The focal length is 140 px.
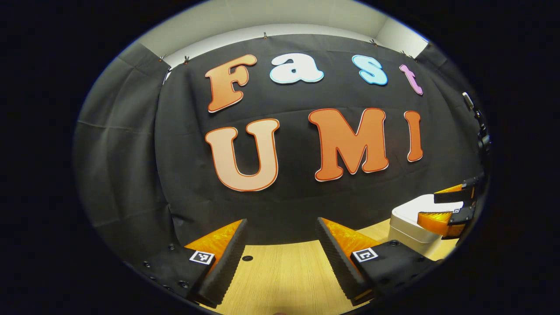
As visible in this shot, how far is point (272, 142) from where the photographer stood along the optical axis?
1.653ft

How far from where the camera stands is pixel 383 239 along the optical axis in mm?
390

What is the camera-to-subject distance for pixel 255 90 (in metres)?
0.50

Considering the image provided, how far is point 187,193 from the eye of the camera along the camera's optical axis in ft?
1.67

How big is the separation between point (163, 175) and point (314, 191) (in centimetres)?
68.1

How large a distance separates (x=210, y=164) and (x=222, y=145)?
0.11 metres

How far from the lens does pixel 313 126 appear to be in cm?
49.5

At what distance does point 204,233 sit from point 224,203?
232 mm

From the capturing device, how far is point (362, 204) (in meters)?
0.52

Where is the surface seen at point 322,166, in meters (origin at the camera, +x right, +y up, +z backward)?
(0.157, -0.025, -0.500)

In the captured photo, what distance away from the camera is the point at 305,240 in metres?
0.54

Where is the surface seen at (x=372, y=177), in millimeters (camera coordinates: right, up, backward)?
(402, -83, -507)

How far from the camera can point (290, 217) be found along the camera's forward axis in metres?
0.53

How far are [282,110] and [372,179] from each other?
1.642 ft

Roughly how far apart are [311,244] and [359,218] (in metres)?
0.26

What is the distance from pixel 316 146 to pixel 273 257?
1.805 feet

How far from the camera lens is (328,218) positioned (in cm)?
52.6

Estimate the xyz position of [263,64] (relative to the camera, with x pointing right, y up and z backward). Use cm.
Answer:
(-7.3, 49.1, -48.6)
